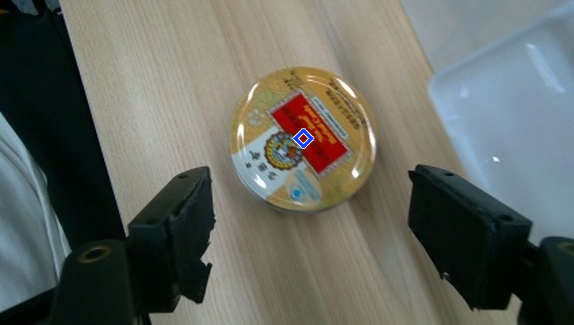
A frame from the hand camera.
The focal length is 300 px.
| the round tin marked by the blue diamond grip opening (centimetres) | 6.6 |
